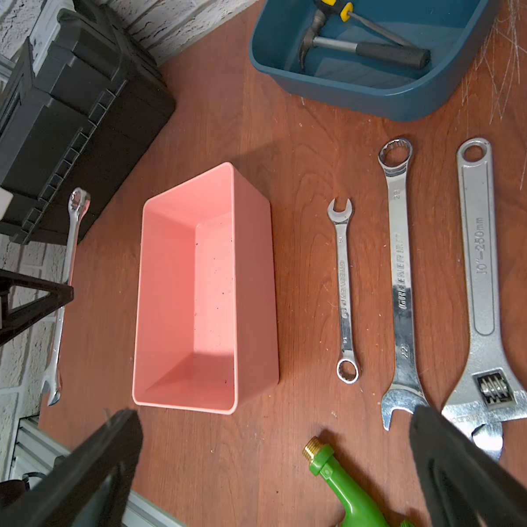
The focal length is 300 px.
Check: the hammer at pixel (367, 45) lies to the left of the end effector? -> No
In the direction the gripper is pointing, how far off is the hammer at pixel (367, 45)? -> 33.1 cm
In the picture from the camera on the wrist, what's the up/down difference between the hammer at pixel (367, 45) and the gripper's direction line? -> Up: 14.1 cm
